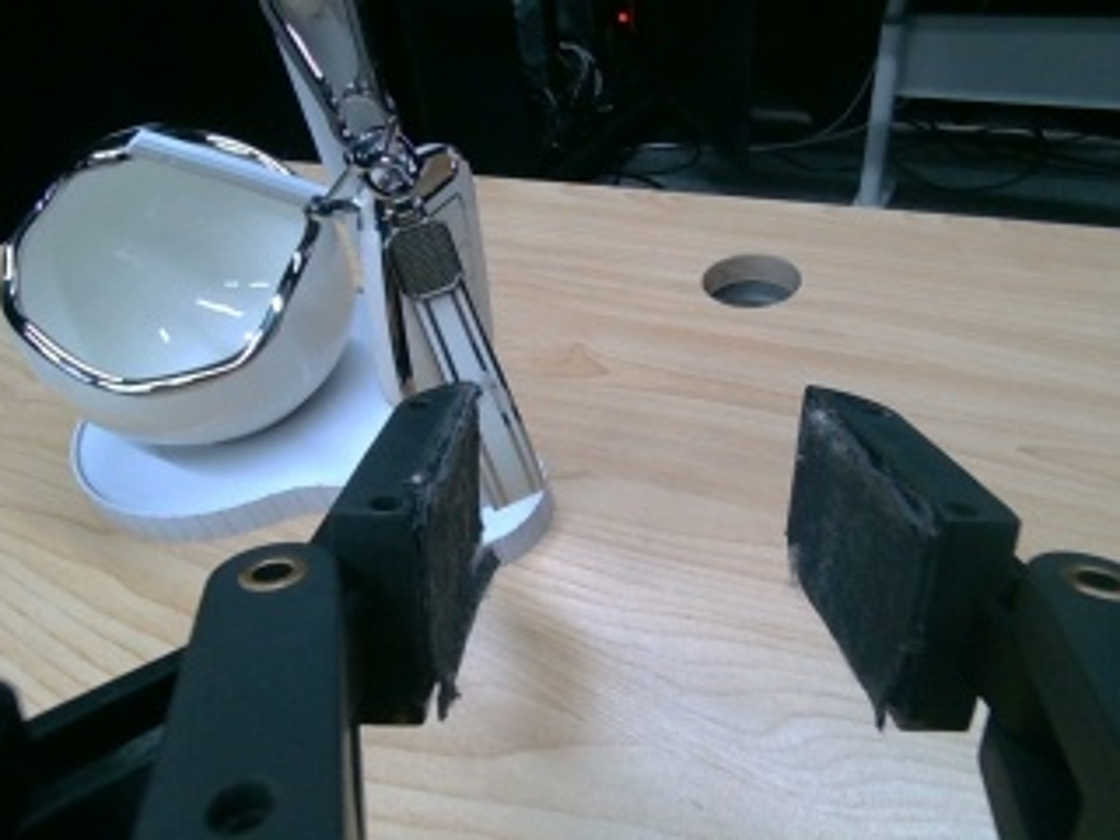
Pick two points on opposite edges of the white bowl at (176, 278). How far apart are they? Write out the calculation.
Actual size ≈ 13.5 cm
Opposite edges: (36, 204), (328, 376)
Apparent size = √((328 - 36)² + (376 - 204)²) = 339 px
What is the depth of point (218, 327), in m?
0.36
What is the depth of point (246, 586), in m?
0.07
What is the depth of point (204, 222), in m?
0.34
